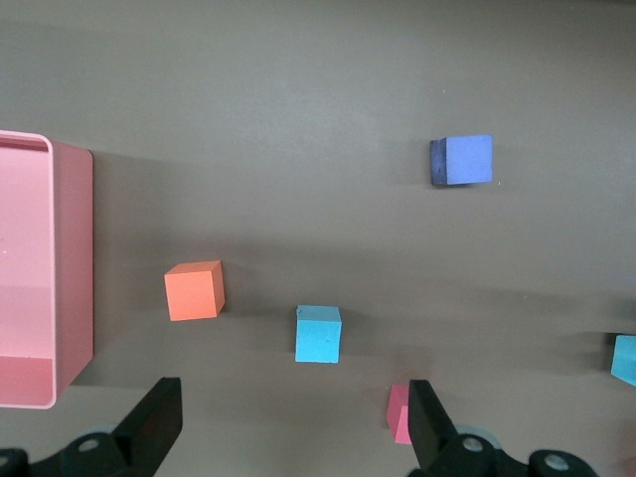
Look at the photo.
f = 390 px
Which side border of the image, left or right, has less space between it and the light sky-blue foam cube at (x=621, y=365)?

Right.

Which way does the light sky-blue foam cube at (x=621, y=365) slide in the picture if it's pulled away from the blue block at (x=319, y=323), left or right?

Right.

